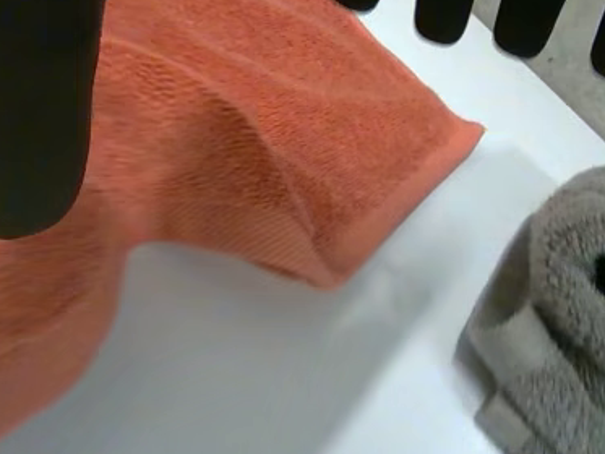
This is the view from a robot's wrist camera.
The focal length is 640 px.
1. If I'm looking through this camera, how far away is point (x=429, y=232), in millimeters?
About 292 mm
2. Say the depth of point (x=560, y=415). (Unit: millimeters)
About 220 mm
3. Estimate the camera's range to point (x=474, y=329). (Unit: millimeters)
About 248 mm
